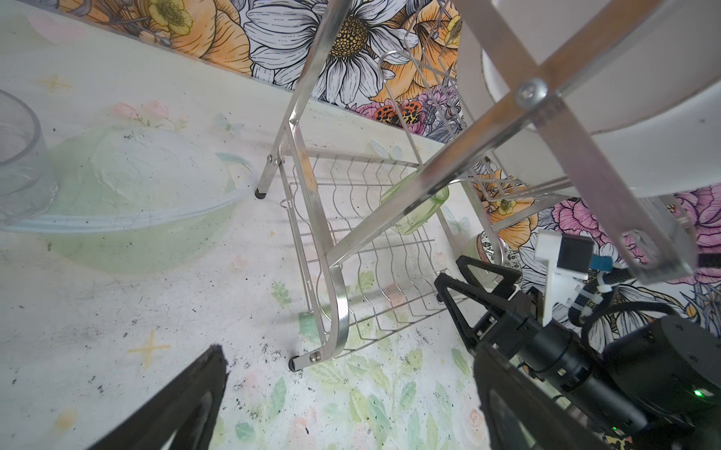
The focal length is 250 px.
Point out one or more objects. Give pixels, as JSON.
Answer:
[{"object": "clear tumbler", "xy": [20, 164]}, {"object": "pale green bowl", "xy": [427, 211]}]

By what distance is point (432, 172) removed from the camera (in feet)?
0.417

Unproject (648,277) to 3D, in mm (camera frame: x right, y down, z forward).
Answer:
(96, 18, 82)

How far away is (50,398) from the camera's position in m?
0.205

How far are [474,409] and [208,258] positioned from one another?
0.472 meters

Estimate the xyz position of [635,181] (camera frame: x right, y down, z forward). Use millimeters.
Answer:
(151, -17, 134)

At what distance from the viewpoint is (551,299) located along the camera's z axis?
0.854ft

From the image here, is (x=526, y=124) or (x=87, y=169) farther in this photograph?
(x=87, y=169)

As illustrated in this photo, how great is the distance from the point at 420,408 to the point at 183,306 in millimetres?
347

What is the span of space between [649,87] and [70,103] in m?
0.523

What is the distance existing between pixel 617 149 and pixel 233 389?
36.0cm

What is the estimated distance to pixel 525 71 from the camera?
0.105 m

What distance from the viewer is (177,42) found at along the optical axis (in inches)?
17.48

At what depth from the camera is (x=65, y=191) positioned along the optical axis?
0.876 ft

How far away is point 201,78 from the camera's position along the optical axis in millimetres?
432

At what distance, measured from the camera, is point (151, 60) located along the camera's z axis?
395 mm

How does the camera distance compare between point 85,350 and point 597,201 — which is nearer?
point 597,201

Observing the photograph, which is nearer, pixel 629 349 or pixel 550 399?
pixel 550 399
